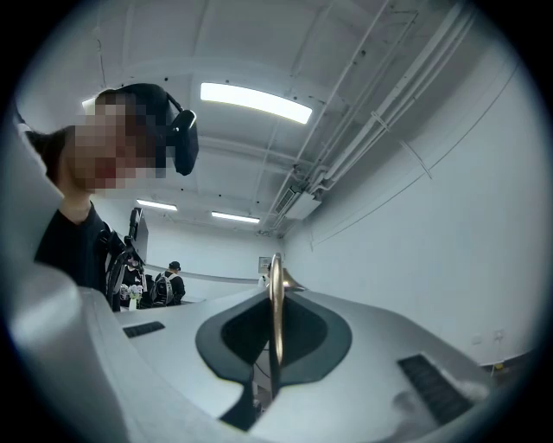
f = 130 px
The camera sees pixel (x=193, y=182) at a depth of 265 centimetres.
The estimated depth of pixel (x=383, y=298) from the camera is 118 centimetres.
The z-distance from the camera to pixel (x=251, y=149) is 214 centimetres.
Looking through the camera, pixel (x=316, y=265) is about 259 centimetres away.
